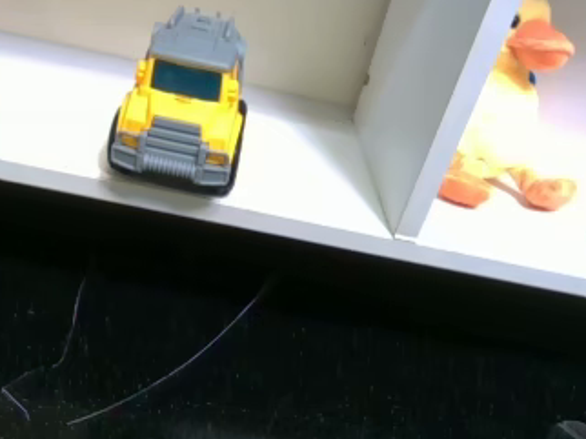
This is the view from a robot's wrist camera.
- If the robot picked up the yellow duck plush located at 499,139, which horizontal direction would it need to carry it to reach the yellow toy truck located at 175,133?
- Left.
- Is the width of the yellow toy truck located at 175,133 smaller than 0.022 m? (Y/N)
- N.
